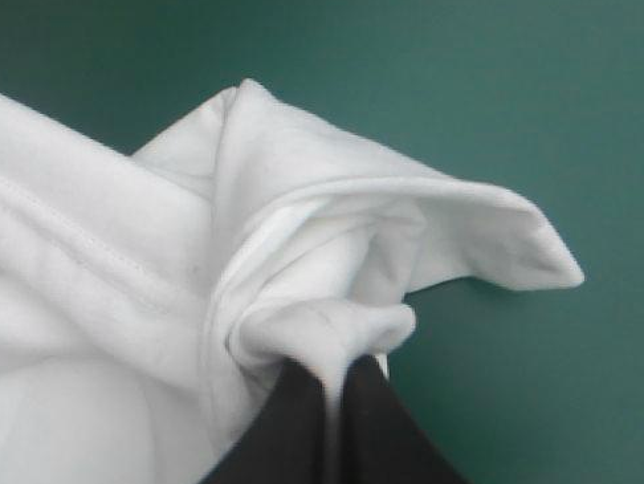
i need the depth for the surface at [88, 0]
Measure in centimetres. It's roughly 23.6 centimeters from the lens.
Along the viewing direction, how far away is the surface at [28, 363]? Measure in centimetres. Around 19.0 centimeters.
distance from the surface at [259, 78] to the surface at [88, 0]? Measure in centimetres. It comes to 7.0 centimeters.
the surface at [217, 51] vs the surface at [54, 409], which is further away It would be the surface at [217, 51].
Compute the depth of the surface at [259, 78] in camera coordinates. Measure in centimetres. Looks like 22.4 centimeters.
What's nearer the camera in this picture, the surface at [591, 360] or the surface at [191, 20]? The surface at [591, 360] is closer.
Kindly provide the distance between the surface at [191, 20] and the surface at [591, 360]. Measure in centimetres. It's about 17.3 centimeters.
